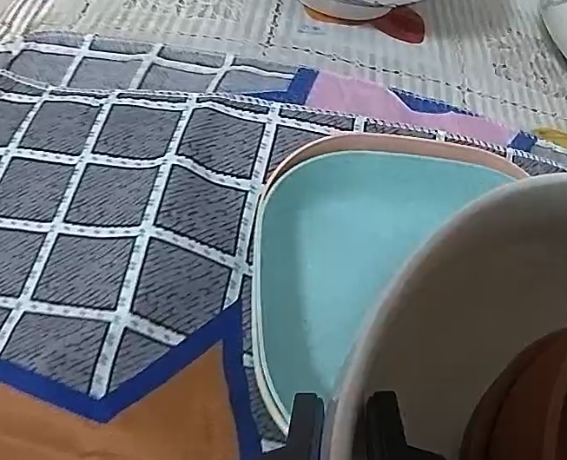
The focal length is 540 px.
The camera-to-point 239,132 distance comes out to 25 cm.
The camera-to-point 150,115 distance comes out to 26 cm.
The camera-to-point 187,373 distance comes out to 19 cm.
